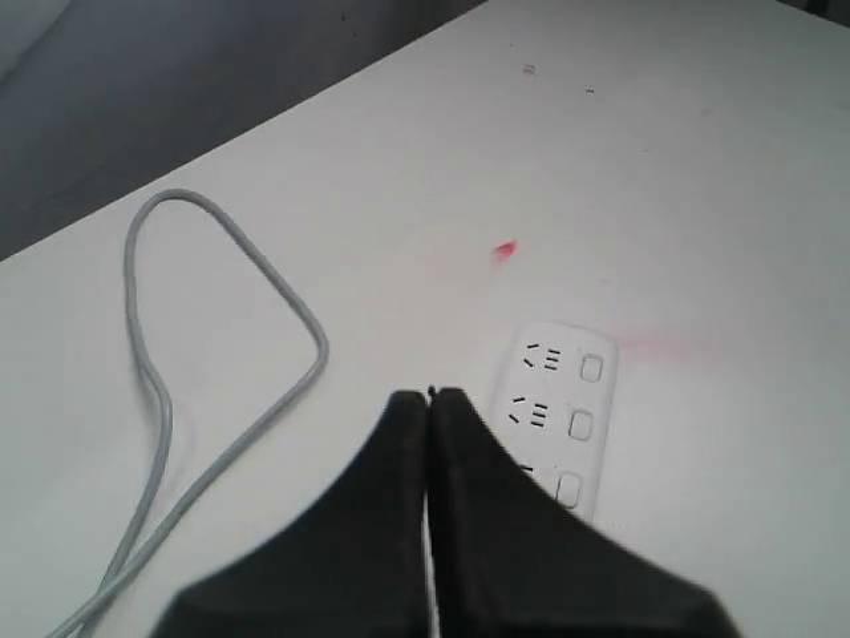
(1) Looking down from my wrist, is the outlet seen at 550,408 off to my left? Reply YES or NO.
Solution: NO
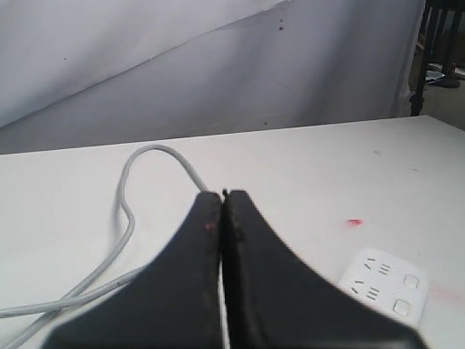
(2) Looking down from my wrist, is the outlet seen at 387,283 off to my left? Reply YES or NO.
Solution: NO
